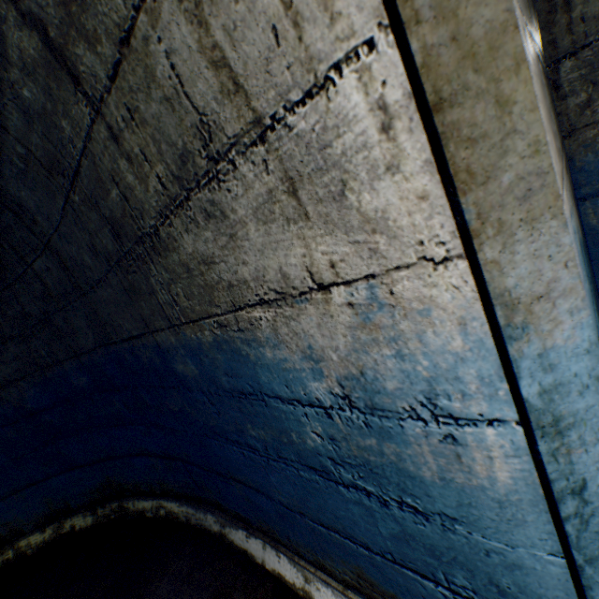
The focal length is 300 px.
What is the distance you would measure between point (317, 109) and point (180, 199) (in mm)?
495

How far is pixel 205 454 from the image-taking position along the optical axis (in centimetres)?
181

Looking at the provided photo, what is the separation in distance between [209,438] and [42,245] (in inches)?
58.5

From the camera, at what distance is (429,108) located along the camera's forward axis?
1.31 feet

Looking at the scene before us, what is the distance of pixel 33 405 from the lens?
8.93 feet

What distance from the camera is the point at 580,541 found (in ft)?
1.86

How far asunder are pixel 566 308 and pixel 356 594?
160 centimetres

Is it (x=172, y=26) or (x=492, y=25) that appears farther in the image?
(x=172, y=26)

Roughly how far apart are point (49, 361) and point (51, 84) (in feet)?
7.79

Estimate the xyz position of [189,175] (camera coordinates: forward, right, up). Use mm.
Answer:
(760, -279, 315)

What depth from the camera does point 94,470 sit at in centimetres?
284

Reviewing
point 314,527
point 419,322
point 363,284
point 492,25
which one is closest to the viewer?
point 492,25

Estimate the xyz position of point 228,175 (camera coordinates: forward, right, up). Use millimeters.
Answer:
(677, -160, 280)

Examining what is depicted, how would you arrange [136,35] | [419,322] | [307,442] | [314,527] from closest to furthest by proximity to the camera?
[419,322]
[136,35]
[307,442]
[314,527]

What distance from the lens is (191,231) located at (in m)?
0.87

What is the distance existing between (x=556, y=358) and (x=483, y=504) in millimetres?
393

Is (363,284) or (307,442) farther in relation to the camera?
(307,442)

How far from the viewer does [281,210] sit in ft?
2.07

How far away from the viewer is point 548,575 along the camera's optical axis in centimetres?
65

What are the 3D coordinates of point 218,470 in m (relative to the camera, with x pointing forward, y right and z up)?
(1.80, -0.49, -1.03)

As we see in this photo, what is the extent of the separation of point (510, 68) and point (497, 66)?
0.02 meters

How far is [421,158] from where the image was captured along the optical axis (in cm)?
44

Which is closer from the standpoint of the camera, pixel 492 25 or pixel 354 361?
pixel 492 25
